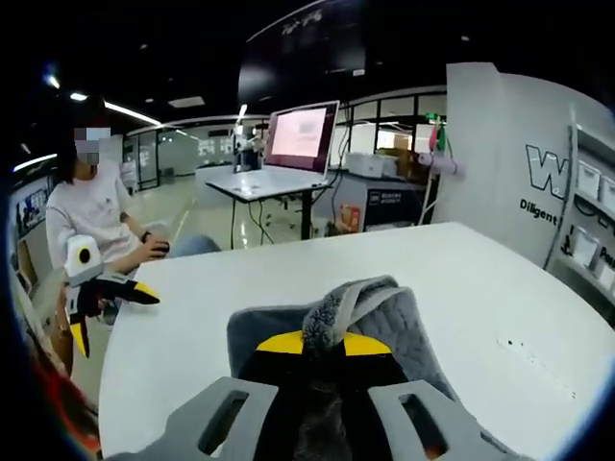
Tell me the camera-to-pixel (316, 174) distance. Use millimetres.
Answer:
557 mm or so.
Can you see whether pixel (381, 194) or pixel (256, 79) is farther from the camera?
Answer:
That would be pixel (381, 194).
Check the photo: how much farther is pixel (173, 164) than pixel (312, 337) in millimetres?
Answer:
By about 4406 mm.
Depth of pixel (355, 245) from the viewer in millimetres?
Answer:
I'd say 505 mm.
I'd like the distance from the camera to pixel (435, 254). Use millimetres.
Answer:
Roughly 485 mm from the viewpoint.
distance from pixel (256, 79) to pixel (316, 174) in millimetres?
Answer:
The distance is about 466 mm.
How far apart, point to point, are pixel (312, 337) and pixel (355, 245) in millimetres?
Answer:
Around 424 mm, point to point.
